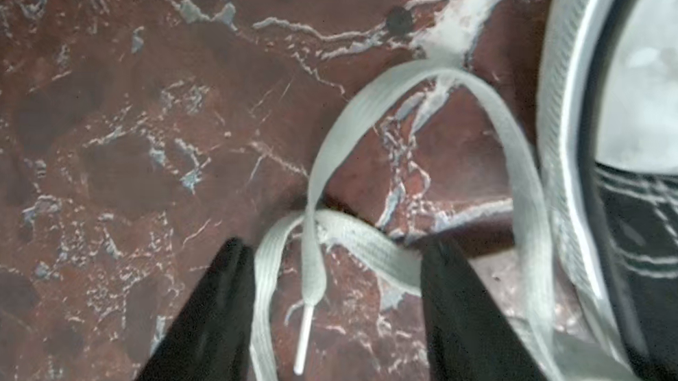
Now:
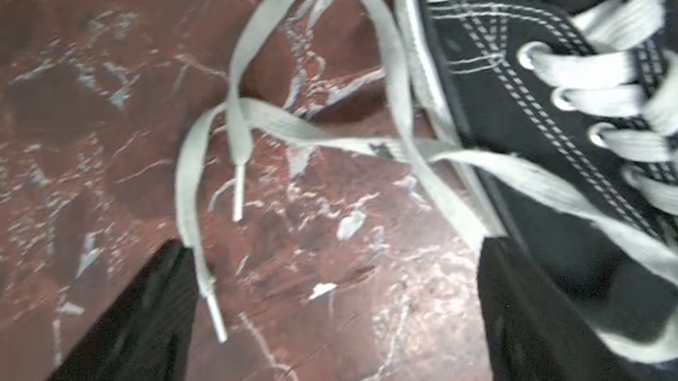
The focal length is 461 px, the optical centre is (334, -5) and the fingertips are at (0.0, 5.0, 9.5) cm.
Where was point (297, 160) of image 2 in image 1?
[389, 291]
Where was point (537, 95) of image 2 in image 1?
out of view
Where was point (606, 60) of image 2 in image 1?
out of view
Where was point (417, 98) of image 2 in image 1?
[564, 273]
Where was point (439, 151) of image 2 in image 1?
[598, 371]
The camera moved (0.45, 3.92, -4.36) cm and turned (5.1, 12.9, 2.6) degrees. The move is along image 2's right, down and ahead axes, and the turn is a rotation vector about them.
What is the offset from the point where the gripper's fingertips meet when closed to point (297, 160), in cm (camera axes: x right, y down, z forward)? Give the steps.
Match in image 1: (389, 291)
Lens distortion: small
With the camera's turn undone = (389, 291) rotated by (-5.1, -12.9, -2.6) degrees = (300, 350)
Shift in y = 350 - 160 = 190 px
Pixels from centre = 350 - (-5) = 355 px
Depth = (focal length · move down - pixels from centre · move ahead) / shift = (461 · 3.92 - 355 · (-4.36)) / 190 = (1807.12 - (-1547.8)) / 190 = 3354.92 / 190 = 17.7 cm
Right of the camera ≈ -1.4 cm
Down from the camera ≈ 5.9 cm
From the fingertips = (right, down, depth) - fingertips = (-1.4, 5.9, 17.7) - (0.0, 5.0, 9.5) = (-1.4, 0.9, 8.2) cm
If I closed now, would that point be between the fingertips? no
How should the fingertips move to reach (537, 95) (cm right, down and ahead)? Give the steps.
Match in image 1: out of view, so can't triangulate
Depth ≈ 14.9 cm
Right of the camera ≈ 6.6 cm
Down from the camera ≈ 3.0 cm
From the fingertips = (right, down, depth) - fingertips = (6.6, 3.0, 14.9) - (0.0, 5.0, 9.5) = (6.6, -2.0, 5.4) cm
If I closed now, would that point be between the fingertips? no
